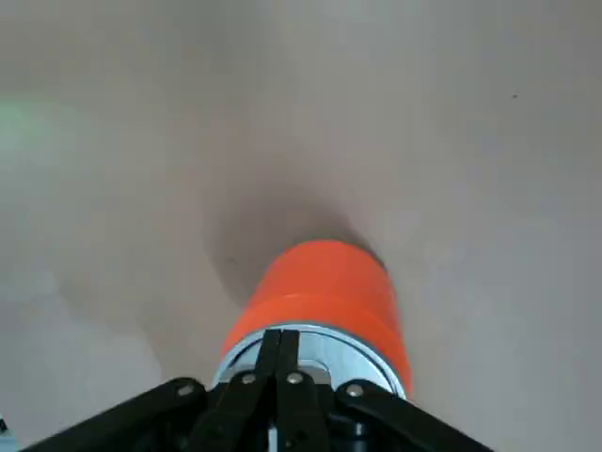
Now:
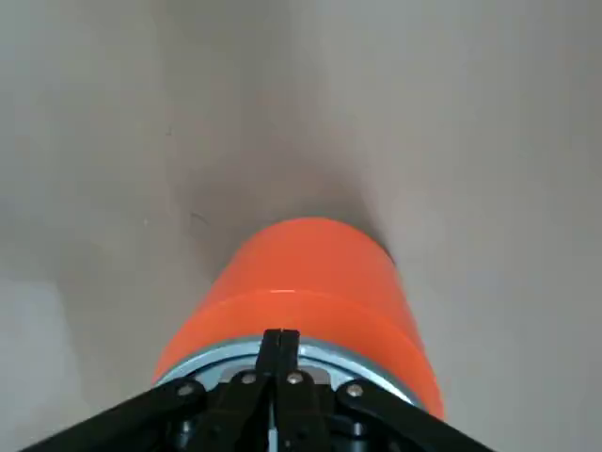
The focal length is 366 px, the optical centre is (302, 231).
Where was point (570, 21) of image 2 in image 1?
[452, 62]
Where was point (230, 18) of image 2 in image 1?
[218, 118]
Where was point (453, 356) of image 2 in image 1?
[442, 323]
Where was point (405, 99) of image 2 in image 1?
[351, 142]
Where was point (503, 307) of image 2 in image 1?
[470, 277]
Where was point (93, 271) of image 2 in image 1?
[162, 312]
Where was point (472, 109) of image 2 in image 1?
[401, 137]
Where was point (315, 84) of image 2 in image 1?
[285, 147]
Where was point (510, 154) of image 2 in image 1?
[439, 162]
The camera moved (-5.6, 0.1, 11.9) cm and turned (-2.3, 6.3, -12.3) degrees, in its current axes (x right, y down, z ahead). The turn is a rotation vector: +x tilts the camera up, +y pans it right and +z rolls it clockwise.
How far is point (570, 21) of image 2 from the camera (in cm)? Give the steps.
Same point in image 1: (452, 62)
Lens distortion: small
Without the rotation = (452, 62) rotated by (2.3, -6.3, 12.3) degrees = (442, 83)
Shift in x = 442 - 570 = -128 px
Pixels from centre = 442 - 302 = 140 px
Depth = (focal length · move right - pixels from centre · move ahead) / shift = (366 · (-5.6) - 140 · 11.9) / (-128) = (-2049.6 - 1666) / (-128) = -3715.6 / (-128) = 29.0 cm
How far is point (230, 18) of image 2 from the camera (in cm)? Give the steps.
Same point in image 1: (218, 118)
Lens distortion: small
Without the rotation = (218, 118) rotated by (2.3, -6.3, 12.3) degrees = (202, 78)
Shift in y = 78 - 18 = 60 px
Pixels from centre = 78 - 231 = -153 px
Depth = (focal length · move down - pixels from centre · move ahead) / shift = (366 · 0.1 - (-153) · 11.9) / 60 = (36.6 - (-1820.7)) / 60 = 1857.3 / 60 = 31.0 cm
